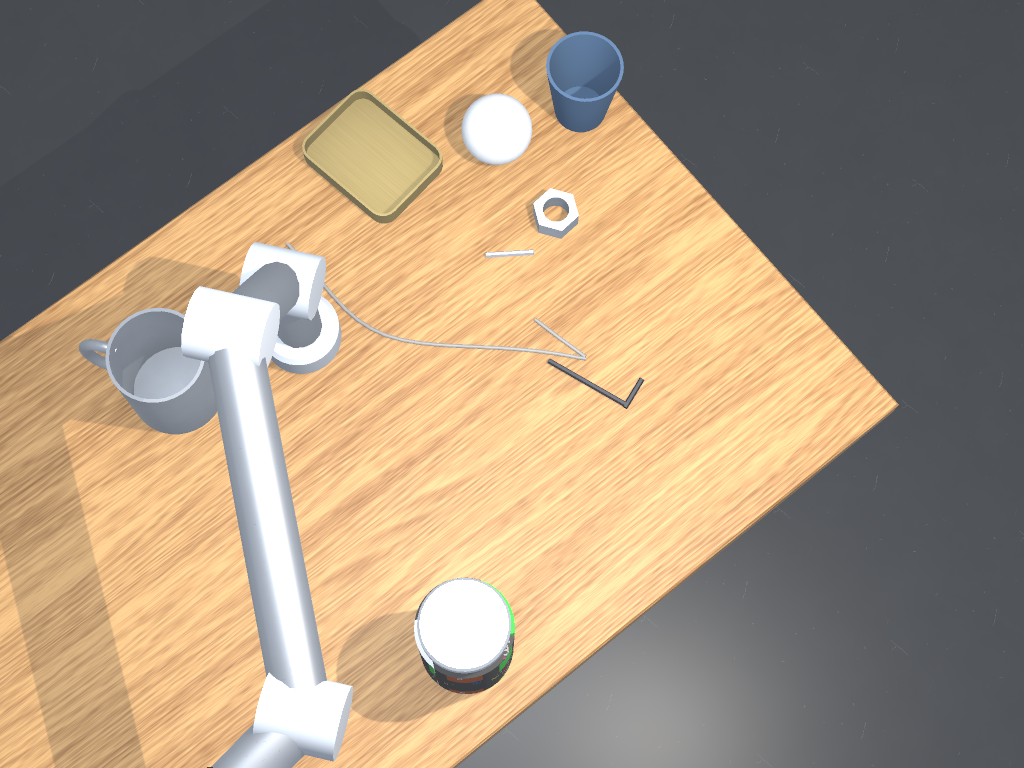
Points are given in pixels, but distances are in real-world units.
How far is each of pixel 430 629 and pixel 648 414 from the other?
1.061 feet

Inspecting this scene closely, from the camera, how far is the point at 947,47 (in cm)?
241.1

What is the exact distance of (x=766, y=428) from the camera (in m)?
1.52

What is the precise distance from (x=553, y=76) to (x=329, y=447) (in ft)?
1.33

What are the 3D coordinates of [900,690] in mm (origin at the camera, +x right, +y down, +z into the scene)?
(502, 396, 2148)

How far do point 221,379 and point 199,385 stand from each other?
0.22 m

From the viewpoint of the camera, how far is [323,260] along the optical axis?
1391mm

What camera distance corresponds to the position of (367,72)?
7.844 ft

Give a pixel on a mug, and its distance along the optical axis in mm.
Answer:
(156, 371), 1524 mm

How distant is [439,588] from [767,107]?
1265 mm

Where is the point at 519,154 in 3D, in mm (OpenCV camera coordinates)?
(7, -215, 1557)

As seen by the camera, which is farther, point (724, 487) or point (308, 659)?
point (724, 487)

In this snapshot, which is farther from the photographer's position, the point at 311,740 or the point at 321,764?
the point at 321,764

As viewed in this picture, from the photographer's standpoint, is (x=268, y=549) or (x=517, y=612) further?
(x=517, y=612)

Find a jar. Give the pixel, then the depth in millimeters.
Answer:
(465, 635), 1318 millimeters

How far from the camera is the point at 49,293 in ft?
7.52

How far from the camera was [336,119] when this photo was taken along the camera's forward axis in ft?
5.24

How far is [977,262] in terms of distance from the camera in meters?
2.32

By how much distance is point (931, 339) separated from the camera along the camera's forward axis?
228.4 centimetres
